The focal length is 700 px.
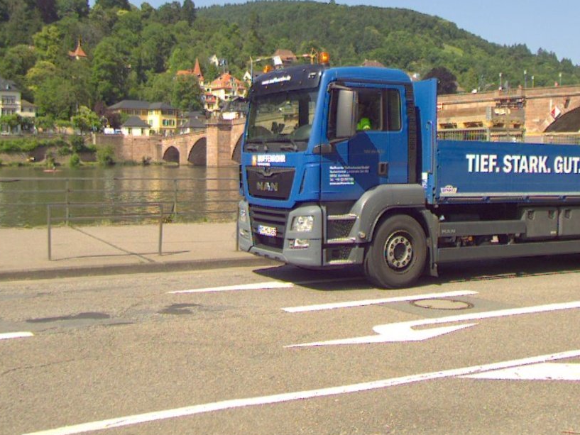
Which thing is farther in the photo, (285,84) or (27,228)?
(27,228)

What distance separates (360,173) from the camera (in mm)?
9836

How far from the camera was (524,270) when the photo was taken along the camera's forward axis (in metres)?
11.3

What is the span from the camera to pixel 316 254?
9.61 metres

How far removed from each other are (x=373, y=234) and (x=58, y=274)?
453 cm

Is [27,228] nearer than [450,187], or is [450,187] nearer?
[450,187]

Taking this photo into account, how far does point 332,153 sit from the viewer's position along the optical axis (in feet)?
31.4

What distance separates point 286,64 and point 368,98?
1289 millimetres

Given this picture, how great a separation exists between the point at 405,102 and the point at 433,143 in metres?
0.71

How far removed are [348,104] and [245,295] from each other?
9.02 ft

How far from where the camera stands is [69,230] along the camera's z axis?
13.6m

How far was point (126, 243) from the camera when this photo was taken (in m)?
12.4

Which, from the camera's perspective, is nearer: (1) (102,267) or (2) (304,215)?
(2) (304,215)

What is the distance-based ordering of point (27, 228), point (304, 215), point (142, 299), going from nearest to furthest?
1. point (142, 299)
2. point (304, 215)
3. point (27, 228)

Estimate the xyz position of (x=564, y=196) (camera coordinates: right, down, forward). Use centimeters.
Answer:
(455, -35, 1207)

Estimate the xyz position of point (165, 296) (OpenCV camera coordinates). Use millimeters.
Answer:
(-1560, 937, 8639)

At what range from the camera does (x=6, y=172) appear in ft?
47.8

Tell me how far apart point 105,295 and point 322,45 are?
4.38 meters

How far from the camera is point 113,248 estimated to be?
39.3ft

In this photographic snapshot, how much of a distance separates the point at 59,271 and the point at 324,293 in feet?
13.7

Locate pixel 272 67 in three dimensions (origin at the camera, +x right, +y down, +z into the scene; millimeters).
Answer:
(-260, -2189, 10476)

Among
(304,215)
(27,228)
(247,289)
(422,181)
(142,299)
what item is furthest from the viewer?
(27,228)

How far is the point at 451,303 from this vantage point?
834 centimetres
